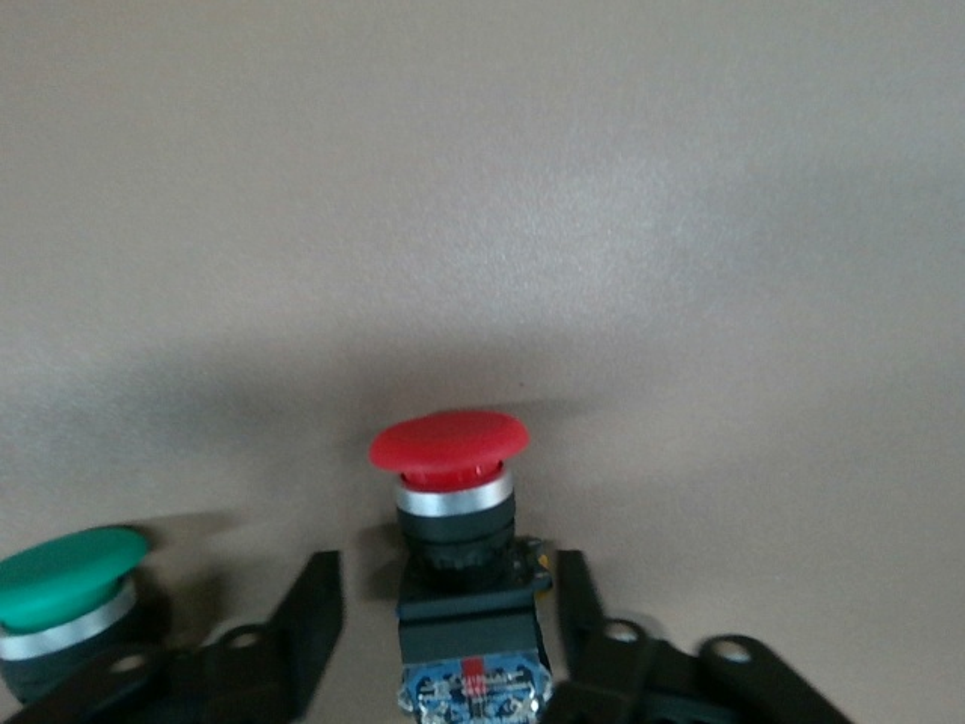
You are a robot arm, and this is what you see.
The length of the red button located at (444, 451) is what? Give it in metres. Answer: 0.038
